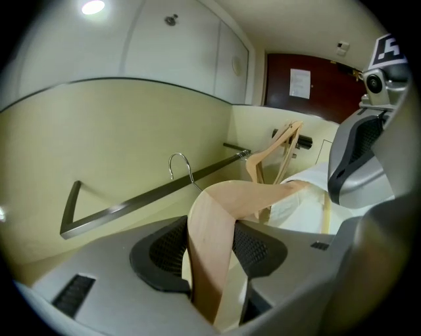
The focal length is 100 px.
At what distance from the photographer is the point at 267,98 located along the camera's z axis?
100.4 cm

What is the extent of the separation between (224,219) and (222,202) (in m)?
0.017

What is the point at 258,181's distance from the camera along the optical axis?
0.410 m

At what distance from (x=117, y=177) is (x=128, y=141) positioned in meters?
0.132

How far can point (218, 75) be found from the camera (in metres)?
0.608

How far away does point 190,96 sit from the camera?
1.229 ft

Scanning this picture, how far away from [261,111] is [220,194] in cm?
63.4

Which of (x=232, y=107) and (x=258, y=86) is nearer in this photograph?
(x=232, y=107)

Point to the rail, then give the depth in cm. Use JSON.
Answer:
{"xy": [131, 203], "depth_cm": 15.7}

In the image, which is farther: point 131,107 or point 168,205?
point 168,205

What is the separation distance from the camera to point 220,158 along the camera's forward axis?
73.6 centimetres

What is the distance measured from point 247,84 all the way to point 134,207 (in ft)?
4.713

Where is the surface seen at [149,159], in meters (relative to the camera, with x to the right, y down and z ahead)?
(-0.231, -0.026, 0.352)

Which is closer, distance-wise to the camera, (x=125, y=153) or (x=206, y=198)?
(x=206, y=198)

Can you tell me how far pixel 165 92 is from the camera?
295 millimetres

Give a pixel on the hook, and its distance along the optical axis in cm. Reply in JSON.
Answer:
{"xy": [178, 166], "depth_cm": 47.8}

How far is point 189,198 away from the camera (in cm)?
55.6

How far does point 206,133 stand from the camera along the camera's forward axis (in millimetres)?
533

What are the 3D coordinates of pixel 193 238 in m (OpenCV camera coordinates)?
(-0.014, 0.064, 0.077)
